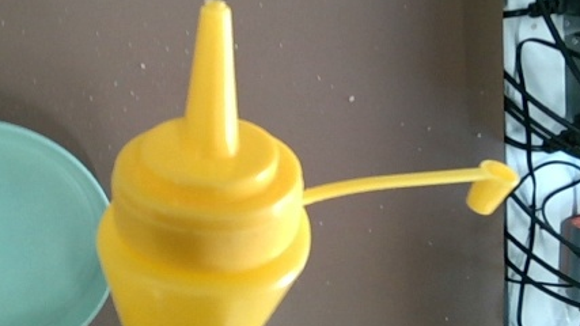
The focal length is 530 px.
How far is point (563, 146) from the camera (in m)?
0.495
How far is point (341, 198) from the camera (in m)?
0.466
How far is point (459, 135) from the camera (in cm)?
48.2
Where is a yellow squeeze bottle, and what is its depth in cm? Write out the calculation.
Location: (204, 239)
Edge pixels: (113, 191), (290, 284)
Size in the image = √((290 − 113)² + (284 − 191)²) = 200 px
Physical size ≈ 3.7 cm
Depth = focal length × physical size ÷ size in the image = 530 × 3.7 ÷ 200 = 9.8 cm
